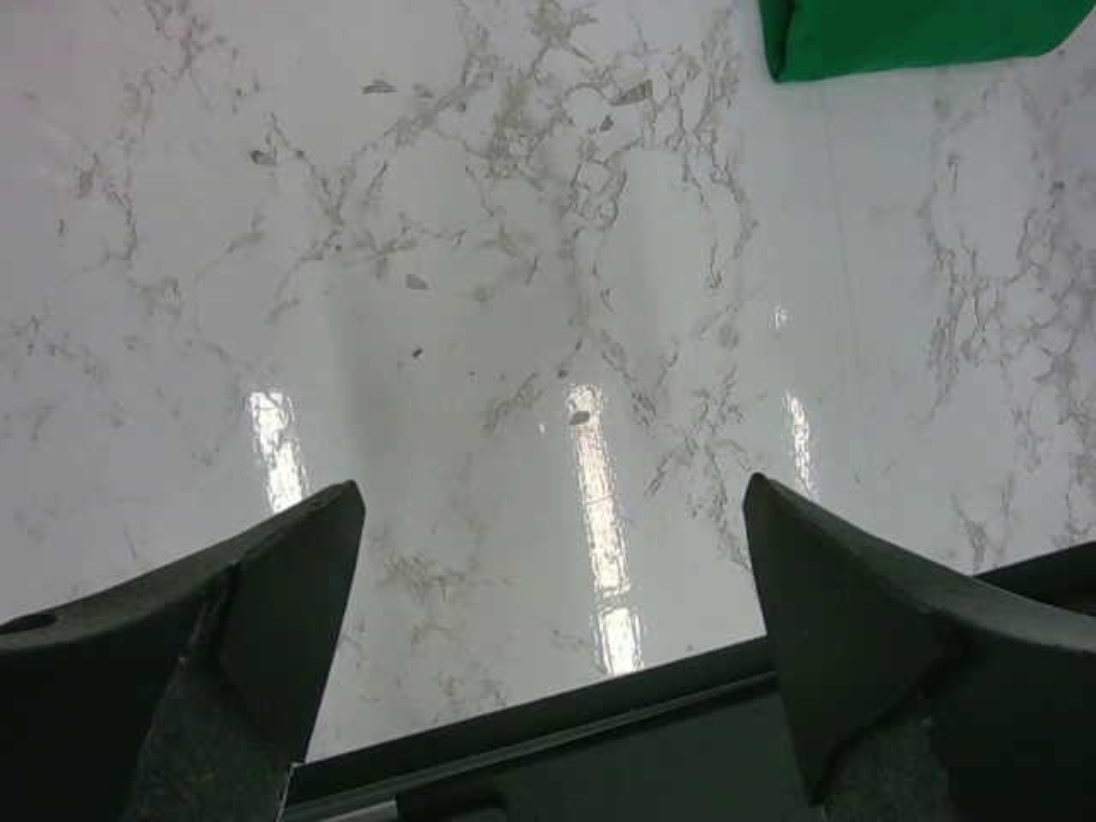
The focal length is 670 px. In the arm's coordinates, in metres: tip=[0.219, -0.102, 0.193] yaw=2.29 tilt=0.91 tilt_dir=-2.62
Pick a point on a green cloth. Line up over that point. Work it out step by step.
Green cloth: at (816, 38)
Going straight down, the gripper lands at: (463, 455)
Gap right in the picture ≈ 0.180 m
Gap up in the picture ≈ 0.215 m
Picture right, in the arm's axes = (cos(yaw), sin(yaw)) = (cos(2.29), sin(2.29)) = (-0.659, 0.752)
Picture up, in the arm's axes = (-sin(yaw), cos(yaw)) = (-0.752, -0.659)
Move = gap right × picture right + gap up × picture up = 0.180 × (-0.659, 0.752) + 0.215 × (-0.752, -0.659) = (-0.280, -0.006) m
Target = tip + move = (0.219, -0.102) + (-0.280, -0.006) = (-0.061, -0.108) m
Distance to move = √((-0.280)² + (-0.006)²) = 0.280 m
Lined up already (within 0.02 m)? 0.280 ≥ 0.02, so no
